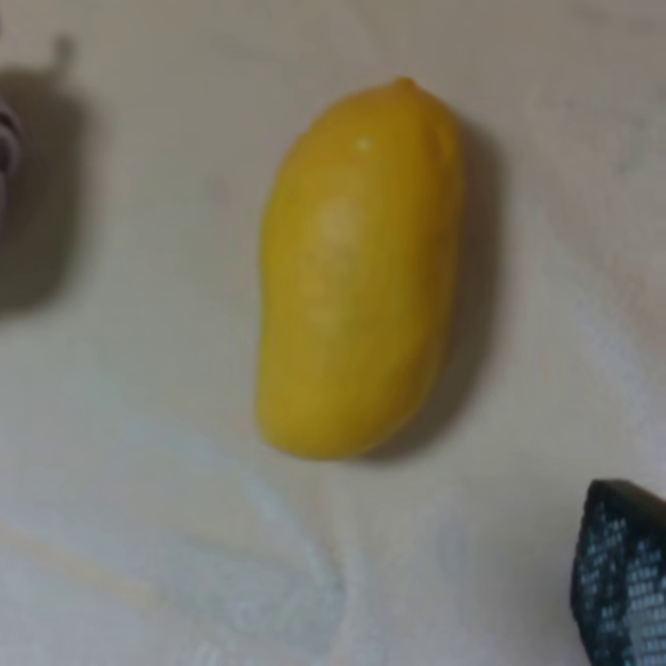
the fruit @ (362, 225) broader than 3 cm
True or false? true
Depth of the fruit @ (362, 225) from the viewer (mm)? About 238 mm.
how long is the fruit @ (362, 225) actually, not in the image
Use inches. I'd say 4.4 in.
